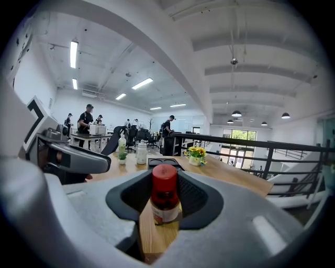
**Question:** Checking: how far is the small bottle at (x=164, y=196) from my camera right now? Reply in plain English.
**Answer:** In this image, the depth of the small bottle at (x=164, y=196) is roughly 8.3 centimeters.

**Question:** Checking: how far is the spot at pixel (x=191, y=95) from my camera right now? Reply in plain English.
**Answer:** In this image, the depth of the spot at pixel (x=191, y=95) is roughly 215.5 centimeters.

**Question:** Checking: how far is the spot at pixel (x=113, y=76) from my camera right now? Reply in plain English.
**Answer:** In this image, the depth of the spot at pixel (x=113, y=76) is roughly 293.5 centimeters.

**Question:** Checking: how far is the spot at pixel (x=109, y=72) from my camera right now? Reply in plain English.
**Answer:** In this image, the depth of the spot at pixel (x=109, y=72) is roughly 248.2 centimeters.

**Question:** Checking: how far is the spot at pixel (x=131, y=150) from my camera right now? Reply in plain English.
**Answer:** In this image, the depth of the spot at pixel (x=131, y=150) is roughly 341.4 centimeters.

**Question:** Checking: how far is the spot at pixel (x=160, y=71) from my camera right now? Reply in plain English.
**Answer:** In this image, the depth of the spot at pixel (x=160, y=71) is roughly 292.4 centimeters.

